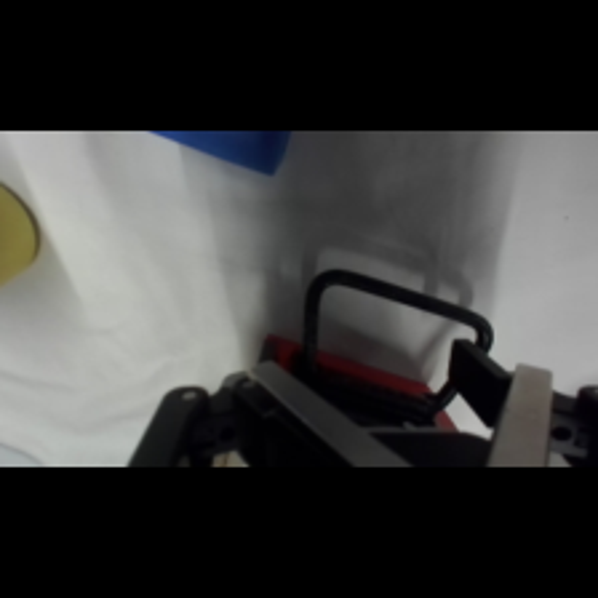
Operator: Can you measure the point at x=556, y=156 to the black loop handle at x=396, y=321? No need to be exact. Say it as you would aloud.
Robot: One hundred seventeen millimetres.
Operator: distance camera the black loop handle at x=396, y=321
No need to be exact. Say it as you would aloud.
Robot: Two hundred three millimetres.
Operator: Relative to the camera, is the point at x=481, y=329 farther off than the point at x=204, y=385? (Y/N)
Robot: N.
